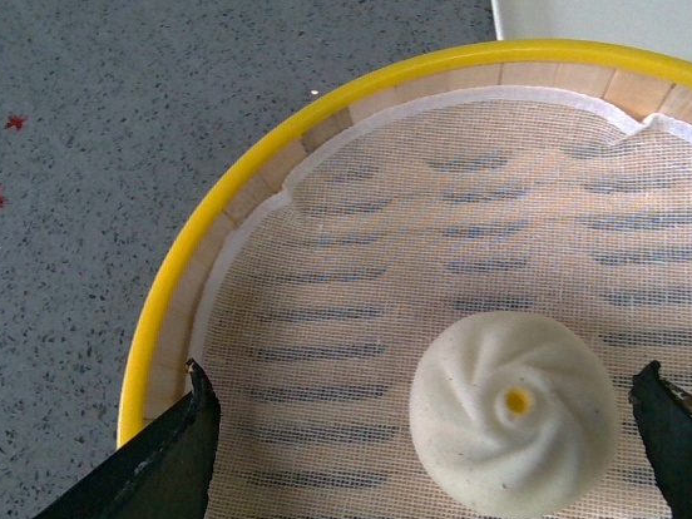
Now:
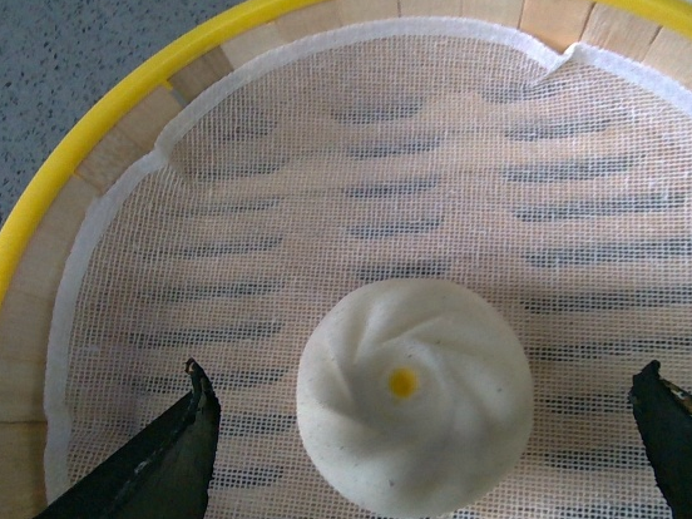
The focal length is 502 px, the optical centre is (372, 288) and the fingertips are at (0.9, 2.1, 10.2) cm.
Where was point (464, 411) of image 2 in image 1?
[568, 427]
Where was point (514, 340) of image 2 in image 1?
[603, 369]
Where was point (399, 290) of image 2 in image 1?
[504, 322]
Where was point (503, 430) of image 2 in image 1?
[598, 446]
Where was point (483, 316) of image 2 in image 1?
[576, 347]
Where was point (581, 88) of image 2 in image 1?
[654, 150]
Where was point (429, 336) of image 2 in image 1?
[537, 363]
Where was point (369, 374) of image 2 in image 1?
[487, 393]
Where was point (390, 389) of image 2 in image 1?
[506, 406]
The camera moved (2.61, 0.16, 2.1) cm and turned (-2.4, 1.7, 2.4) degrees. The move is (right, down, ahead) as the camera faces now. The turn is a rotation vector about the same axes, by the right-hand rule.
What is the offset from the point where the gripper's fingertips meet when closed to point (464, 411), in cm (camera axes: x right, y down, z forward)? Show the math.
In image 1: (568, 427)
Lens distortion: small
With the camera's turn undone = (568, 427) rotated by (2.4, -1.7, -2.4) degrees = (554, 395)
Parallax in x = 554 − 464 = 90 px
Pixels from centre = 554 − 372 = 182 px
Depth = (focal length × move right − pixels from centre × move ahead) ÷ parallax = (502 × 2.61 − 182 × 2.1) ÷ 90 = (1310.22 − 382.2) ÷ 90 = 928.02 ÷ 90 = 10.3 cm
Right of the camera = (x − centre x) × depth ÷ focal length = (464 − 372) × 10.3 ÷ 502 = 1.9 cm
Down from the camera = (y − centre y) × depth ÷ focal length = (411 − 288) × 10.3 ÷ 502 = 2.5 cm
From the fingertips = (right, down, depth) − fingertips = (1.9, 2.5, 10.3) − (0.9, 2.1, 10.2) = (1.0, 0.4, 0.1) cm
Between the fingers? yes
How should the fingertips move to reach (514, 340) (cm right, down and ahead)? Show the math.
In image 1: (603, 369)
Lens distortion: small
With the camera's turn undone = (603, 369) rotated by (2.4, -1.7, -2.4) degrees = (587, 337)
Parallax in x = 587 − 514 = 73 px
Pixels from centre = 587 − 372 = 215 px
Depth = (focal length × move right − pixels from centre × move ahead) ÷ parallax = (502 × 2.61 − 215 × 2.1) ÷ 73 = (1310.22 − 451.5) ÷ 73 = 858.72 ÷ 73 = 11.8 cm
Right of the camera = (x − centre x) × depth ÷ focal length = (514 − 372) × 11.8 ÷ 502 = 3.3 cm
Down from the camera = (y − centre y) × depth ÷ focal length = (340 − 288) × 11.8 ÷ 502 = 1.2 cm
From the fingertips = (right, down, depth) − fingertips = (3.3, 1.2, 11.8) − (0.9, 2.1, 10.2) = (2.4, -0.9, 1.6) cm
Between the fingers? no
